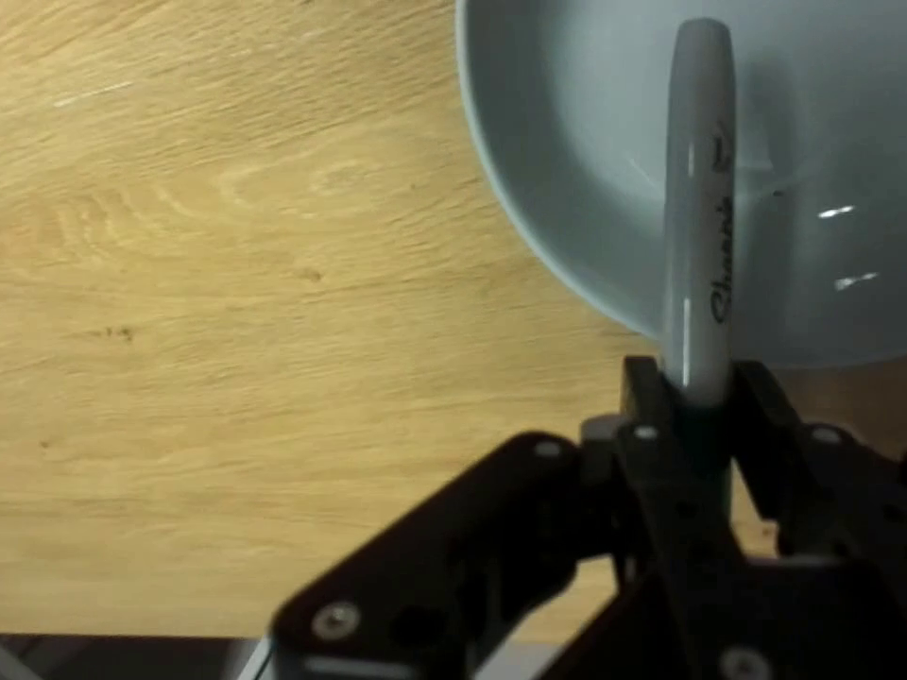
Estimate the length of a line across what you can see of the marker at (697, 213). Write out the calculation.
Physical span ≈ 1.5 cm
Opposite edges: (664, 213), (732, 214)
Apparent span = sqrt((732 - 664)^2 + (214 - 213)^2) = 68 px
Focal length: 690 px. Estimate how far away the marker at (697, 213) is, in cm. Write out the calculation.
Depth = focal length * physical span / apparent span = 690 * 1.5 / 68 = 15.2 cm
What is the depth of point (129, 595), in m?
0.518
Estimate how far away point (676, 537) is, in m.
0.092
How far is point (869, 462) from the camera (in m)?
0.120
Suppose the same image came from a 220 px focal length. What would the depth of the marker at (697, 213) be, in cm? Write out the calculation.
Depth = focal length * physical span / apparent span = 220 * 1.5 / 68 = 4.9 cm
